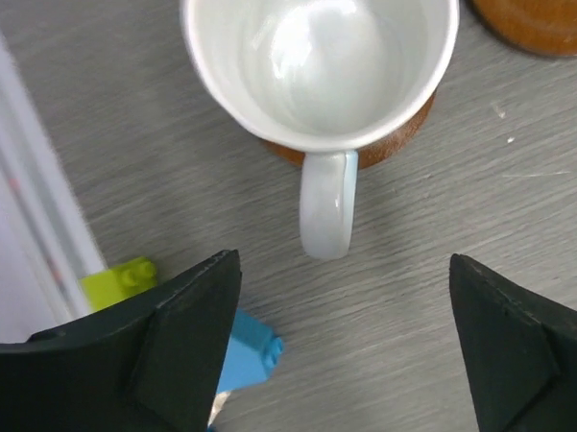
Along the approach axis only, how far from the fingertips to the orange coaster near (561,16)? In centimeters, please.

12.8 cm

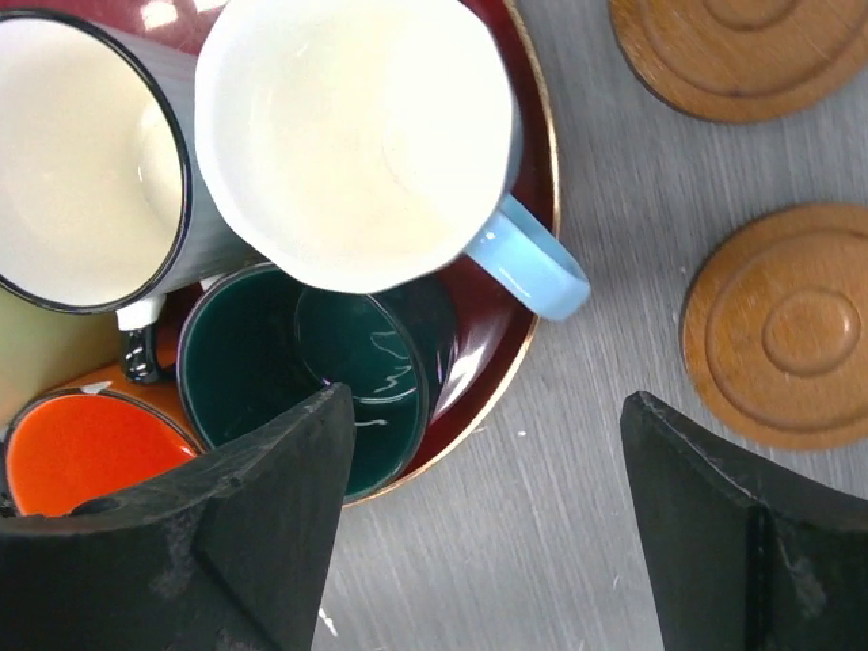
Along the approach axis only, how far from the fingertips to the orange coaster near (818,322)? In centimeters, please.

8.3 cm

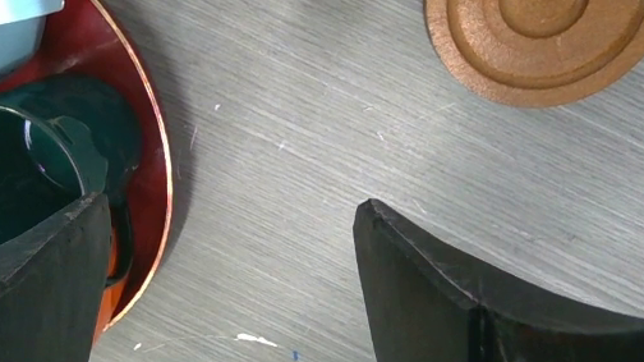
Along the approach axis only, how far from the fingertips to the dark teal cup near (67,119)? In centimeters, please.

9.6 cm

